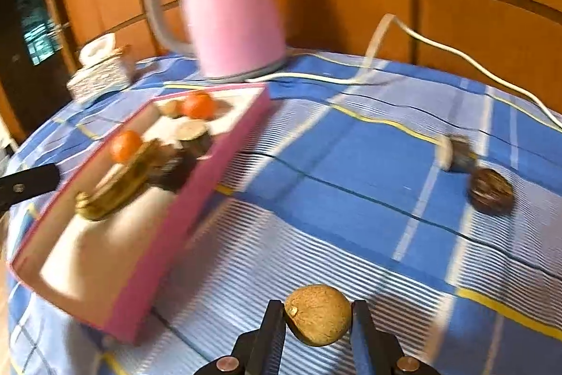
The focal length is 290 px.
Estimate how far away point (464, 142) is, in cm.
21.9
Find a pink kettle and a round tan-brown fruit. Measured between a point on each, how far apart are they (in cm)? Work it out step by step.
Pink kettle: at (229, 11), depth ~ 30.2 cm
Round tan-brown fruit: at (318, 313), depth ~ 10.6 cm
Offset in the image plane ~ 35.1 cm
Depth offset = 30.2 - 10.6 = 19.6 cm
Straight-line distance = sqrt(offset in the image plane**2 + depth offset**2) = sqrt(35.1**2 + 19.6**2) = 40.2 cm
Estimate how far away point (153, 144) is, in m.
0.255
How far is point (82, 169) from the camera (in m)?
0.246
